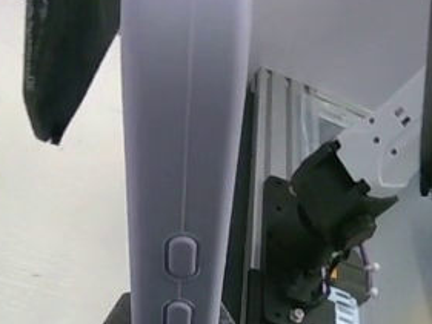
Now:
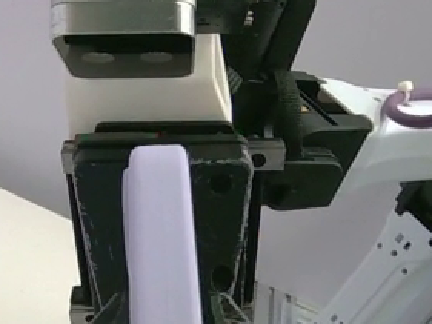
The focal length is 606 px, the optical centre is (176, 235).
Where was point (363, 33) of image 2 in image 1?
out of view
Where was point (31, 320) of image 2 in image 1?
[17, 134]
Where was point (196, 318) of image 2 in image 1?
moved
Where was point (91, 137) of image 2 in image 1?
moved
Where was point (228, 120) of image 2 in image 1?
out of view
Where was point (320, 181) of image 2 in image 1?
moved
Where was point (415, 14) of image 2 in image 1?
out of view
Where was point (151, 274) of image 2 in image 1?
moved
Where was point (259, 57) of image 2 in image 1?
out of view
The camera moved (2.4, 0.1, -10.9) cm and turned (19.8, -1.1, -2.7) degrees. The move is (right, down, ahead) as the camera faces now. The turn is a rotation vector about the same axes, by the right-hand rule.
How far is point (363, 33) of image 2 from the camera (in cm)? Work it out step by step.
Match in image 1: out of view, so can't triangulate
Depth: about 74.6 cm
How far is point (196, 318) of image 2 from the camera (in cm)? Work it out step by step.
Match in image 1: it moved, so can't triangulate
Depth: about 10.4 cm
